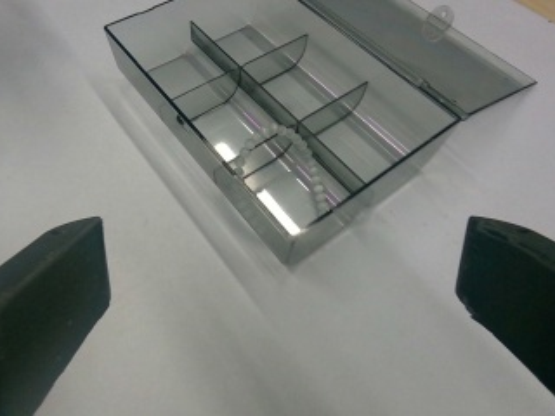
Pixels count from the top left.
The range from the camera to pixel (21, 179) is 217 mm.
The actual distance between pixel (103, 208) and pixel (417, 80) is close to 198 mm.
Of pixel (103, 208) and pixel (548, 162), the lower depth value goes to pixel (103, 208).
